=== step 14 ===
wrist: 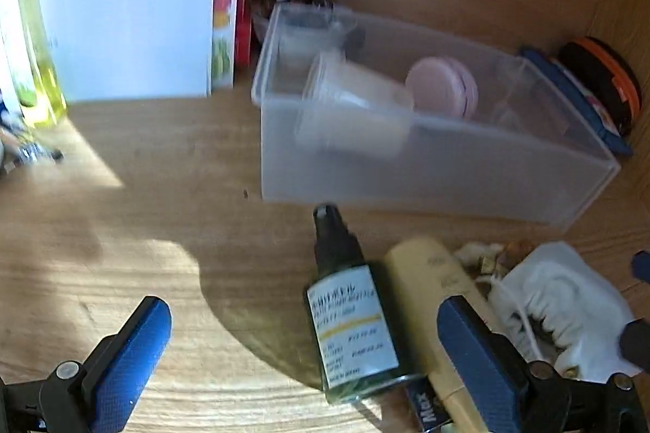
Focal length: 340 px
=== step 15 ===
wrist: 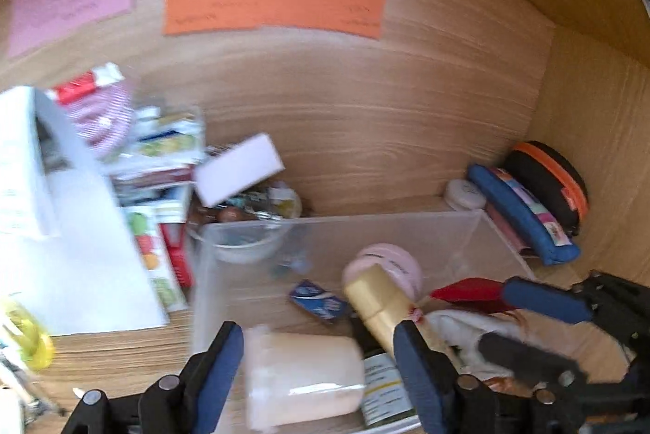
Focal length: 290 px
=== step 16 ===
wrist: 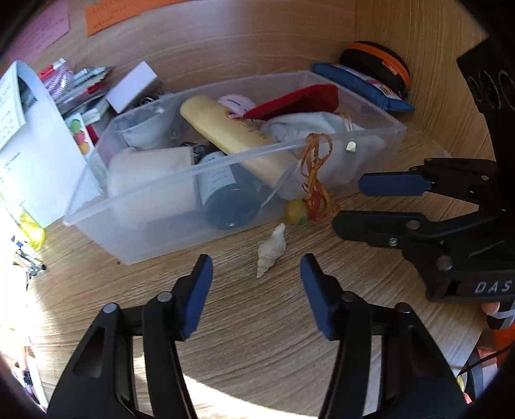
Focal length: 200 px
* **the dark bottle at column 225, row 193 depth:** 4.6 inches
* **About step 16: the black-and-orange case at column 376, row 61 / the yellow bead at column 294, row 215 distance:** 13.7 inches
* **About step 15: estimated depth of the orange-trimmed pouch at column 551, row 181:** 11.4 inches
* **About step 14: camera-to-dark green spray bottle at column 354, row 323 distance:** 4.6 inches
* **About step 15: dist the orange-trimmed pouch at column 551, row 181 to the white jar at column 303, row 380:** 15.8 inches
